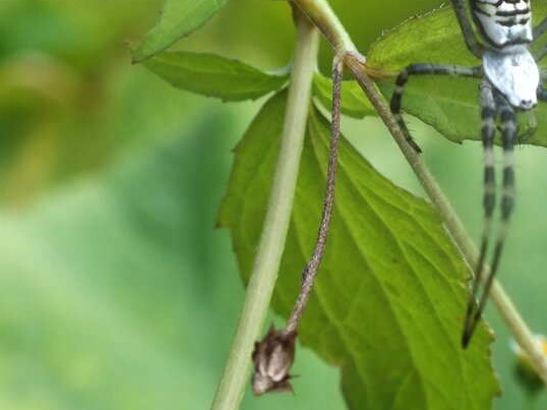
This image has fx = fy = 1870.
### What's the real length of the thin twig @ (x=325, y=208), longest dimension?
approximately 2.8 centimeters

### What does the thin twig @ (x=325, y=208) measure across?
approximately 0.1 centimeters

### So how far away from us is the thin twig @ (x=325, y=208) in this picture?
approximately 19.1 centimeters

